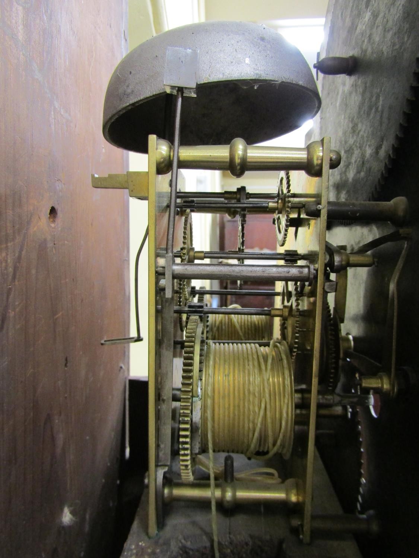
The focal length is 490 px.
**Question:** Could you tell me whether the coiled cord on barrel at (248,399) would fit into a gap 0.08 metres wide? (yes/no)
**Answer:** Yes

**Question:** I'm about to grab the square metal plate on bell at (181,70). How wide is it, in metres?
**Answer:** 0.012 metres

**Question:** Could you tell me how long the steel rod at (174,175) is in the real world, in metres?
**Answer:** 0.064 metres

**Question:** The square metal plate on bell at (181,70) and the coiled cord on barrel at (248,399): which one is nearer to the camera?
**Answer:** The square metal plate on bell

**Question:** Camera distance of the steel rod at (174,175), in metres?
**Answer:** 0.187 metres

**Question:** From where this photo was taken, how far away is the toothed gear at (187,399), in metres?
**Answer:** 0.197 metres

